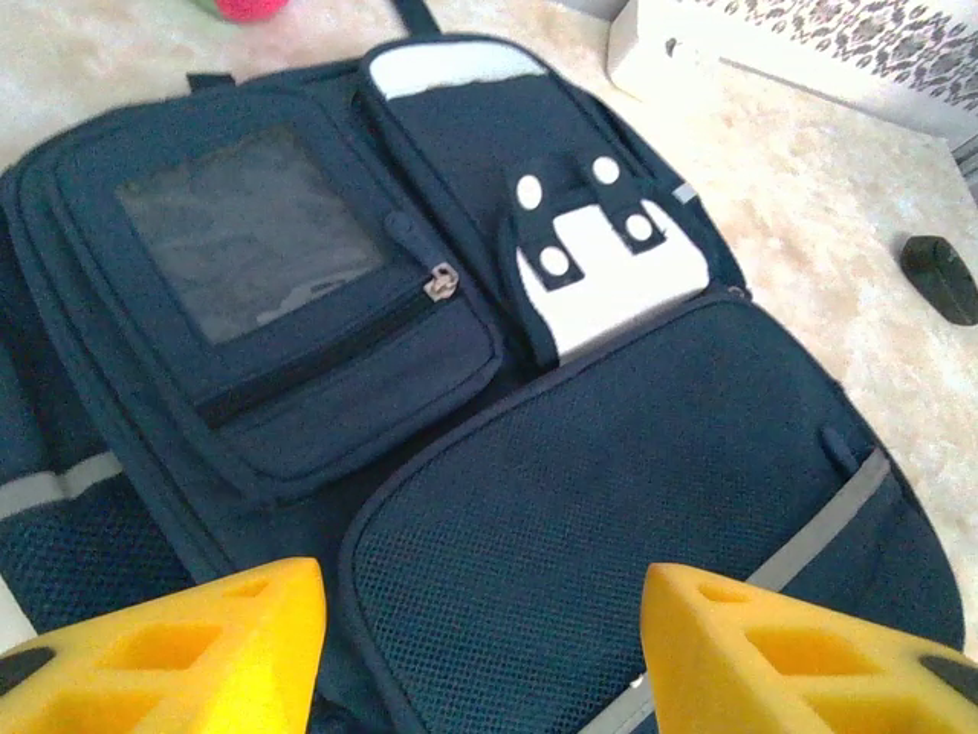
Prompt: Is the zipper near (x=269, y=386) lost if only the left half of the frame is kept?
Response: no

Prompt: Someone directly in front of the camera, looking back at it, wants to face the zipper near (x=269, y=386). Should they turn left or right?
Response: right

